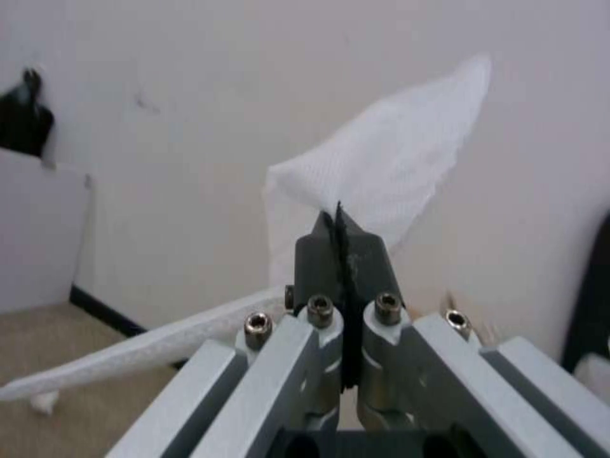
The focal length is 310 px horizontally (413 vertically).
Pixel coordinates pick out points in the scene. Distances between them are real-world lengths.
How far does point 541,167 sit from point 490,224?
164mm

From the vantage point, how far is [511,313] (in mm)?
836

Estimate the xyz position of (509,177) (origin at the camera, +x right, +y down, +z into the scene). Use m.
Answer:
(0.549, -0.107, 0.833)

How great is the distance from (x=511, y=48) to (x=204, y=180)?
964 mm

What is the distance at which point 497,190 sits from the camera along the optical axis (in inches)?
33.11

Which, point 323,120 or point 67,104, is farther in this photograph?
point 67,104

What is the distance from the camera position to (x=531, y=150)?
815mm

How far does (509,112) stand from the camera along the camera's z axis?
82.4cm

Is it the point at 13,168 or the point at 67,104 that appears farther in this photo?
the point at 67,104

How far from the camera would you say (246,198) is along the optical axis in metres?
1.034

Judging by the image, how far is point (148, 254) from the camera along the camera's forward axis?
1131 mm

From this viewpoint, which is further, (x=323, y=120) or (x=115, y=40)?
(x=115, y=40)

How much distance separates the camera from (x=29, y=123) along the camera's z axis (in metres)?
1.230

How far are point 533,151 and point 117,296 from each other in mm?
1402

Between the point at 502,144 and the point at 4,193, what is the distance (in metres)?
1.472

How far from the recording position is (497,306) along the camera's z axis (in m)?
0.845

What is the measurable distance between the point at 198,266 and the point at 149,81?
55.1 cm

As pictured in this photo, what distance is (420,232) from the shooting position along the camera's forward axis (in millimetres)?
887

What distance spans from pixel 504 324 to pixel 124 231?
1278 millimetres

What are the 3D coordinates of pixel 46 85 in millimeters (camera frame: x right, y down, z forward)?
(-1076, -450, 1271)

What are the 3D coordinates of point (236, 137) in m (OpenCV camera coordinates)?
(-0.234, -0.235, 1.045)
